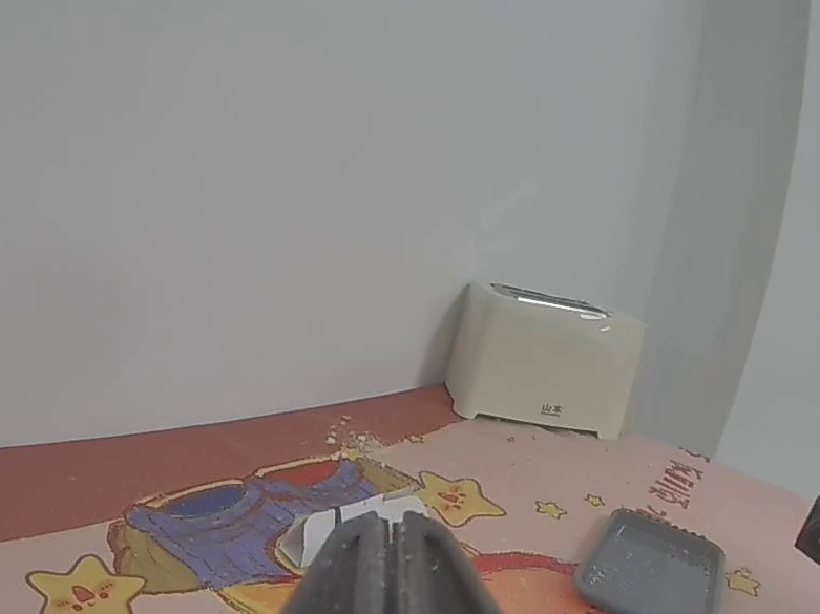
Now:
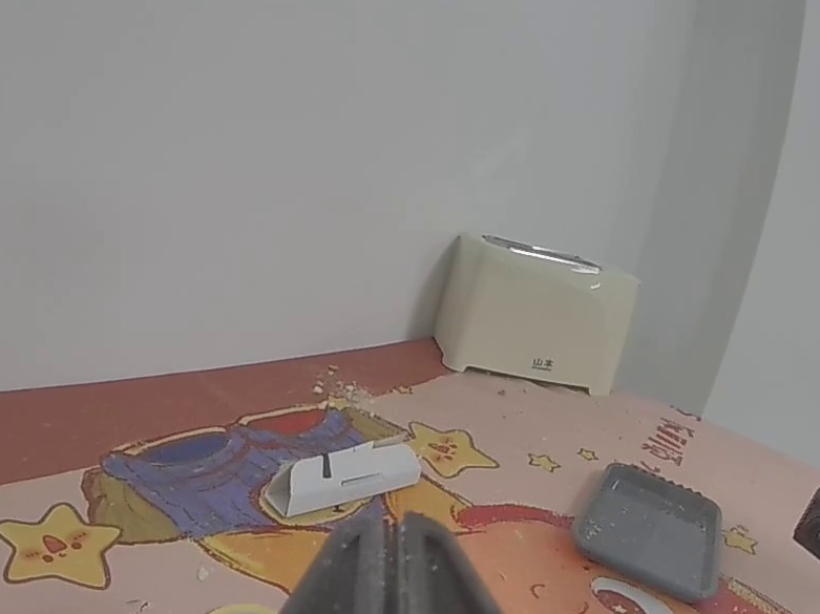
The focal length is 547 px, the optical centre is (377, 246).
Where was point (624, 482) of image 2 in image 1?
[629, 527]
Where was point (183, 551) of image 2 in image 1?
[203, 600]
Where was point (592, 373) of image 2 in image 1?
[601, 417]
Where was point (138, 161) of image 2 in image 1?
[157, 226]
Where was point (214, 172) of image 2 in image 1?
[230, 234]
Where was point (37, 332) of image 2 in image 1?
[62, 388]
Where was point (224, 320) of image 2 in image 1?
[240, 374]
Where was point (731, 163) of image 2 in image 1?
[737, 199]
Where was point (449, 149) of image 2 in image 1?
[457, 202]
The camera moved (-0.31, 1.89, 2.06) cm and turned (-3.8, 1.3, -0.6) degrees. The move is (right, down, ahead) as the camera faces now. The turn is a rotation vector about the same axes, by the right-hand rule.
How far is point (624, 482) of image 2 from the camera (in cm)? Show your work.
In image 1: (629, 527)
Lens distortion: too large to triangulate
Depth ≈ 43.6 cm
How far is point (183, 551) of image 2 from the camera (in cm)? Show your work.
In image 1: (203, 600)
Lens distortion: too large to triangulate
Depth ≈ 26.0 cm
